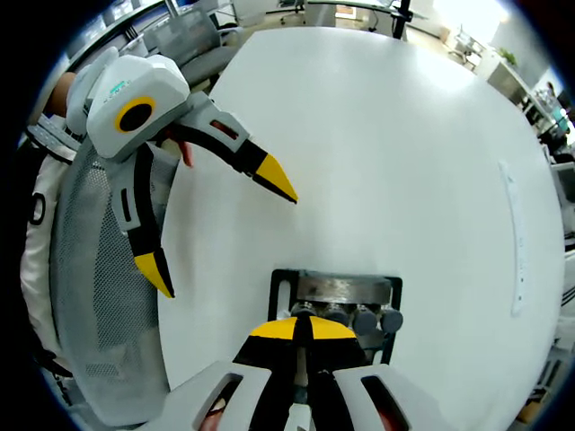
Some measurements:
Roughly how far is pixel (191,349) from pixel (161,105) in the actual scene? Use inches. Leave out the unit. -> 10.3
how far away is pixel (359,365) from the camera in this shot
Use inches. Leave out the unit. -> 2.2
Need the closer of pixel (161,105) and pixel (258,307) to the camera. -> pixel (161,105)
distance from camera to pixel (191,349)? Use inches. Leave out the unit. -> 7.2
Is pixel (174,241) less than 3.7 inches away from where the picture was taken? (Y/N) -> N
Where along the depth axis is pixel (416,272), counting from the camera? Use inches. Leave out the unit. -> 7.2
